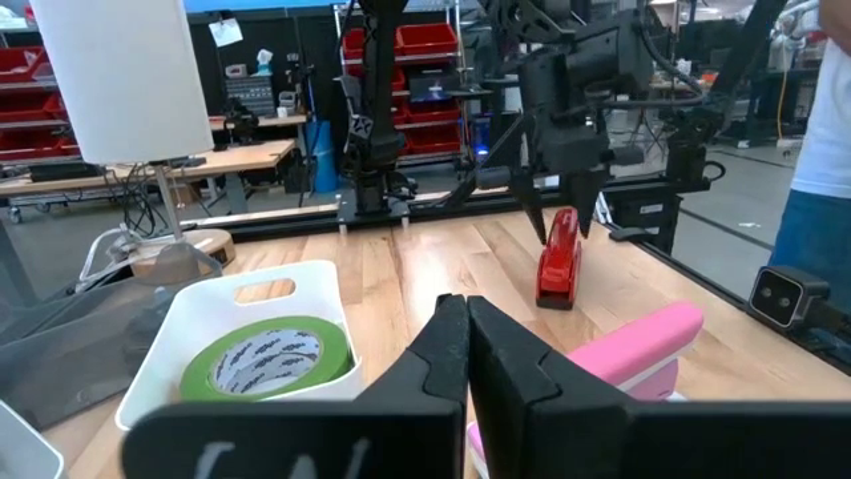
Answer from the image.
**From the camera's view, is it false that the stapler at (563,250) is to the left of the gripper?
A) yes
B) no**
A

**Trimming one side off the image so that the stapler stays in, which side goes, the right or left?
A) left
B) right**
A

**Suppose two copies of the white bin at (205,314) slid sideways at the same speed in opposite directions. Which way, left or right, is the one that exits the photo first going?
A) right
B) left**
B

